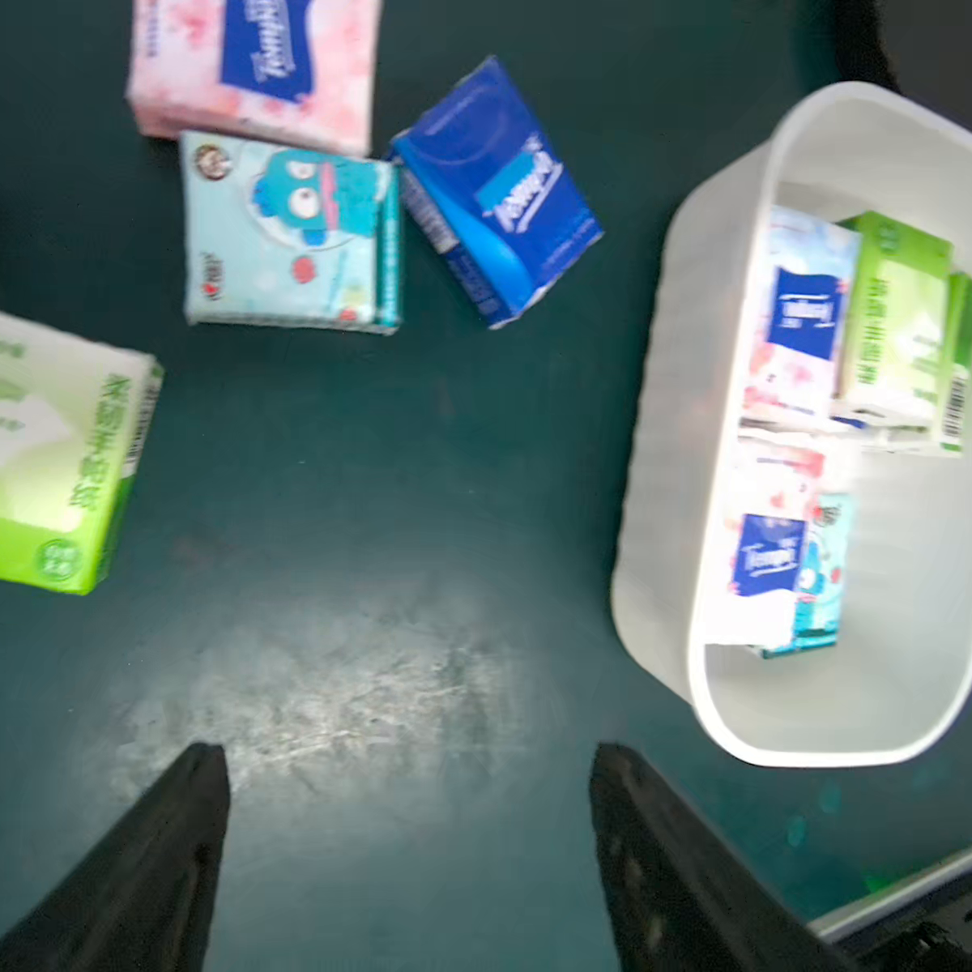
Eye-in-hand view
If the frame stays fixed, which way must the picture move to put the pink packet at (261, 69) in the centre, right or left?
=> Right
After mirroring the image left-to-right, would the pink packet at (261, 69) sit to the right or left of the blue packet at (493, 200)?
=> Right
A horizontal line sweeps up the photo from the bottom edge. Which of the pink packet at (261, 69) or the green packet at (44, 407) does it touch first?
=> The green packet
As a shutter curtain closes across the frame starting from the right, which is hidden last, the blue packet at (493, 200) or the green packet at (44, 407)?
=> The green packet
